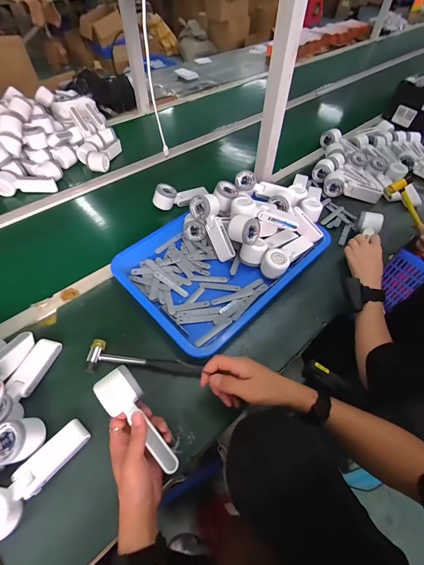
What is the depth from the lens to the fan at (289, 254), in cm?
63.8
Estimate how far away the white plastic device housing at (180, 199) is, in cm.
76.4
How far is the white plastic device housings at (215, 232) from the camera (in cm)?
63.8
